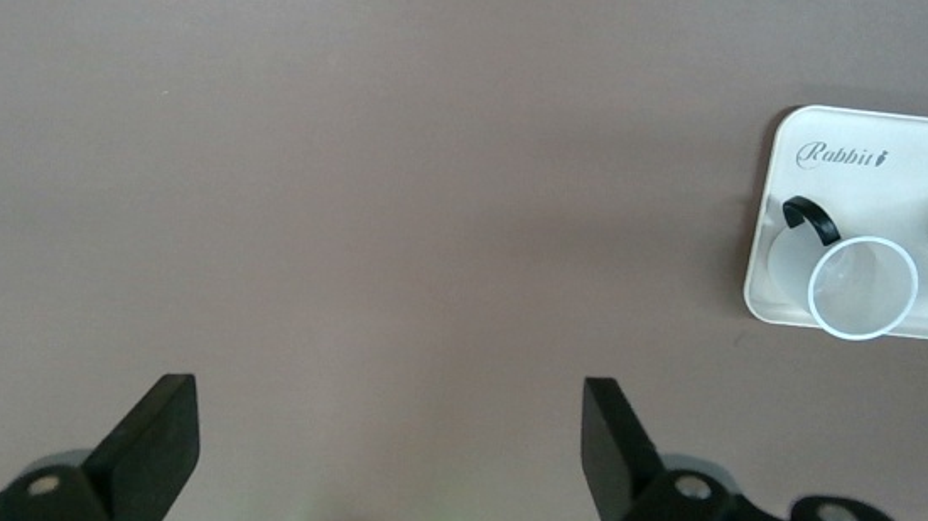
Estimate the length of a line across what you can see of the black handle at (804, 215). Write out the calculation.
Real size ≈ 5.8 cm
Edges: (784, 205), (839, 234)
Size in the image = √((839 - 784)² + (234 - 205)²) = 62 px
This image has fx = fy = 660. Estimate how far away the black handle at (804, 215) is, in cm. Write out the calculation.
Depth = focal length · real size / size in the image = 660 · 5.8 / 62 = 61.7 cm
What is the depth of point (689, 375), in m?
0.68
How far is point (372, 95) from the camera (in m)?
0.63
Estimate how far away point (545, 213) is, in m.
0.65
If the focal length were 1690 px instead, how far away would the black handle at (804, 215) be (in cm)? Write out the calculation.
Depth = focal length · real size / size in the image = 1690 · 5.8 / 62 = 158.1 cm
